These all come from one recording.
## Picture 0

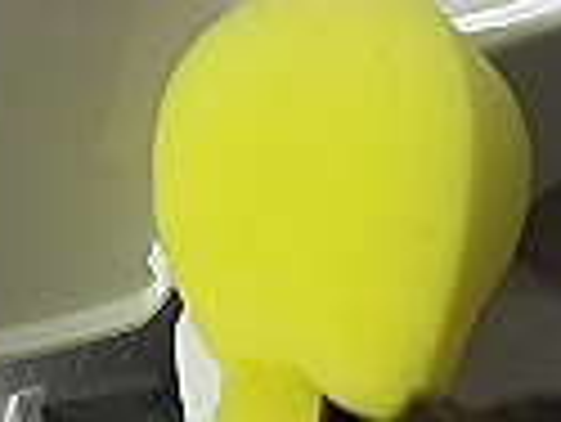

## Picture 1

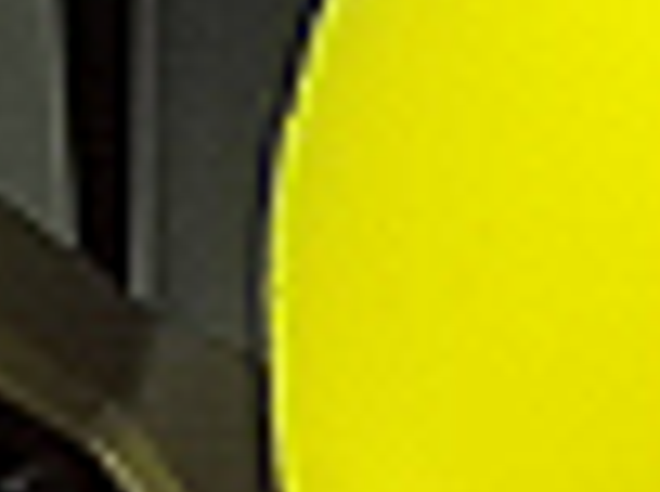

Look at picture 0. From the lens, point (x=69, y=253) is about 24.3 centimetres away.
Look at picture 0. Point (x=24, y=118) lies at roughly 19.8 centimetres from the camera.
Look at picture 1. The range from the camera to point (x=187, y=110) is 47.8 centimetres.
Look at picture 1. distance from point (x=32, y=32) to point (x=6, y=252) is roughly 28.1 centimetres
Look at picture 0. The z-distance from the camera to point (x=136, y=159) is 22.8 centimetres.
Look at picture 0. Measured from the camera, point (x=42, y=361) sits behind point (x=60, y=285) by 44.2 centimetres.
